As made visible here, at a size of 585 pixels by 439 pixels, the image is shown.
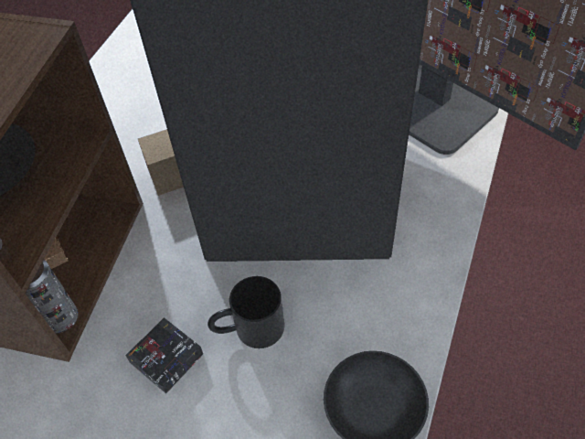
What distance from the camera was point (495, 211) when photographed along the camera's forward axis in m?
1.808

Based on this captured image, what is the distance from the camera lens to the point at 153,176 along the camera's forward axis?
3.472ft

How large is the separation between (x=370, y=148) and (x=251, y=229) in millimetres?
235

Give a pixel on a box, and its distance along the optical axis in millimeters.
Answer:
[161,162], 1041 millimeters

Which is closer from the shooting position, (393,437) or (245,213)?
(393,437)

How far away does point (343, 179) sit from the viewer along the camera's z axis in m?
0.847

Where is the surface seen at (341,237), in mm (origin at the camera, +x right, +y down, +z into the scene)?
(73, 27, 954)

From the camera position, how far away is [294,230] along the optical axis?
941mm

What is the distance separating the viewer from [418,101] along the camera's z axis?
46.92 inches

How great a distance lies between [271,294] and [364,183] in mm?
211

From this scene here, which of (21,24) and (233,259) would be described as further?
(233,259)

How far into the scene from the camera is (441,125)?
1152 mm

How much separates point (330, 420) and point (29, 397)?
1.382 ft

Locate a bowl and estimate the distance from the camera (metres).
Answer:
[376,398], 0.865 metres

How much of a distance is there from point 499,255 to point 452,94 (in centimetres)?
67.0

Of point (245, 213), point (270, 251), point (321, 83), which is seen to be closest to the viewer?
point (321, 83)

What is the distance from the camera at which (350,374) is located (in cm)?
87.5

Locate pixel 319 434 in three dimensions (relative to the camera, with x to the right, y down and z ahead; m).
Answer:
(0.036, 0.283, 0.843)

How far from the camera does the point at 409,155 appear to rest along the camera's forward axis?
3.697 feet
